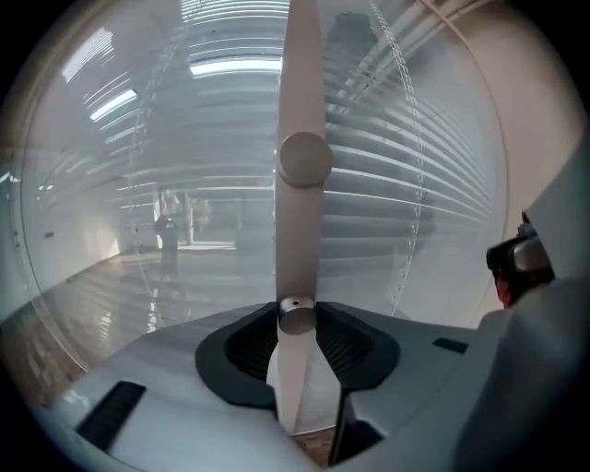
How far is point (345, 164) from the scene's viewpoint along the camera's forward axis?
0.424 feet

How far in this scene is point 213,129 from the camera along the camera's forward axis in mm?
98

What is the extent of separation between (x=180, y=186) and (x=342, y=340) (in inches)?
6.94

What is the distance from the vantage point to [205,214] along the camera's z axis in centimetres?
11.5

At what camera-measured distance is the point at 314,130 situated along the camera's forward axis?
81 mm

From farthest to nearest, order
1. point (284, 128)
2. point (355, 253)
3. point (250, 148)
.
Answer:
point (355, 253)
point (250, 148)
point (284, 128)

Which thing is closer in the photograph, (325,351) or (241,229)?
(325,351)

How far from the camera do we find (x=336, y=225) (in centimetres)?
14.1

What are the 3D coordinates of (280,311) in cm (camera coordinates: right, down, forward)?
(-1.1, 5.4, 9.3)

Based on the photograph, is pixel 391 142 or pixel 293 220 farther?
pixel 391 142

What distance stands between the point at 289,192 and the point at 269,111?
93 millimetres

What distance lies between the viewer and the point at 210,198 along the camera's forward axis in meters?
0.113

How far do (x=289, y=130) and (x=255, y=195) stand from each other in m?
0.062

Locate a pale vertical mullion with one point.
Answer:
[302,82]

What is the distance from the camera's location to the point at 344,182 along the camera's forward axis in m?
0.133

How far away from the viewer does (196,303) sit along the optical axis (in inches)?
5.14

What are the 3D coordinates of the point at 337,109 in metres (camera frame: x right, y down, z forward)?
(0.045, -0.134, 0.113)

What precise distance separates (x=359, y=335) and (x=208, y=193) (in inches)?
5.91
